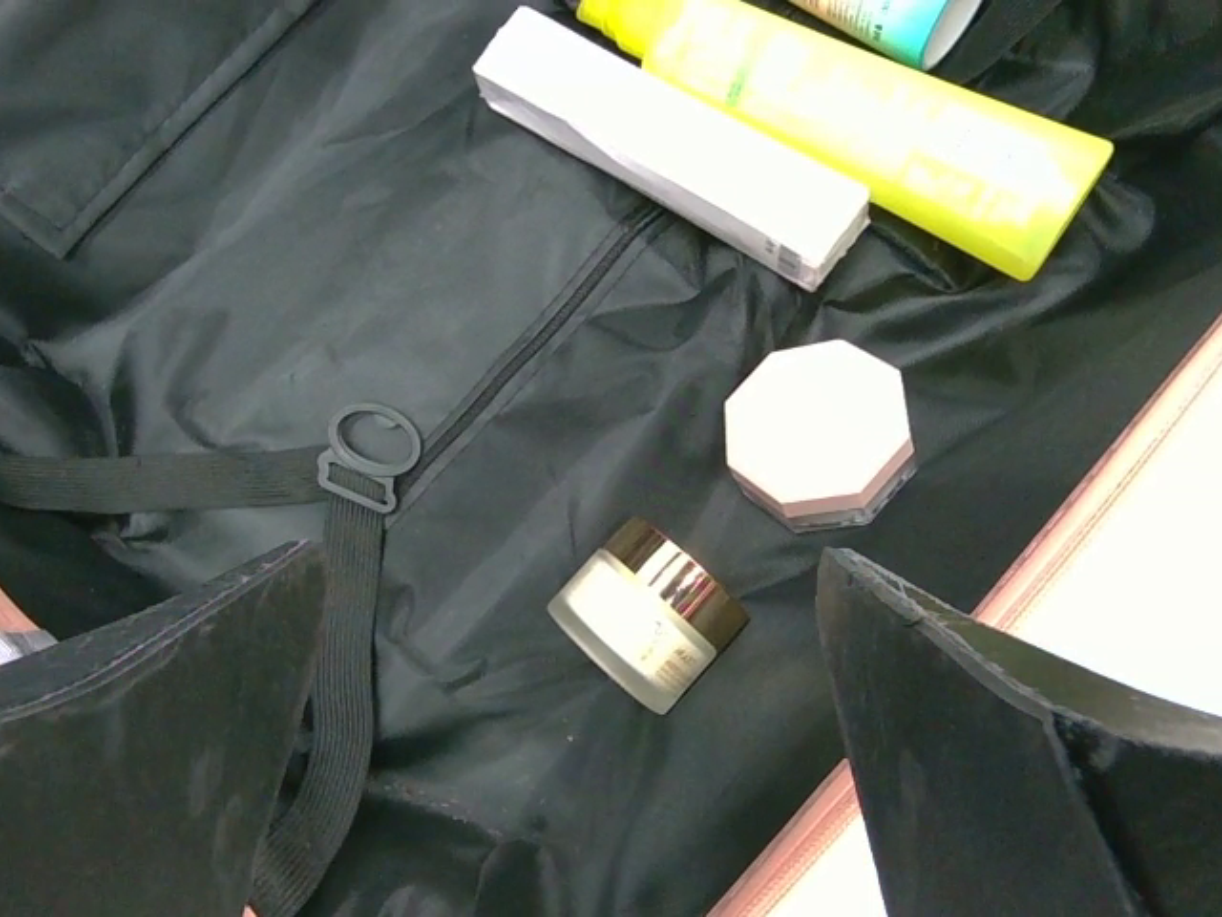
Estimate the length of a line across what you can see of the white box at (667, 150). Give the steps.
Real size ≈ 3.8 cm
Opposite edges: (644, 191), (696, 100)
Size in pixels = √((696 − 644)² + (191 − 100)²) = 105 px
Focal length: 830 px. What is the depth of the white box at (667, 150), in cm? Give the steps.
Depth = focal length × real size / size in pixels = 830 × 3.8 / 105 = 30.0 cm
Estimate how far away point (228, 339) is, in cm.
36.4
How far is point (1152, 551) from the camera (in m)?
0.201
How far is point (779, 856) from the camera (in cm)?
20.2
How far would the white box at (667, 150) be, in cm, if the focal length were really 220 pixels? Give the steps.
Depth = focal length × real size / size in pixels = 220 × 3.8 / 105 = 8.0 cm
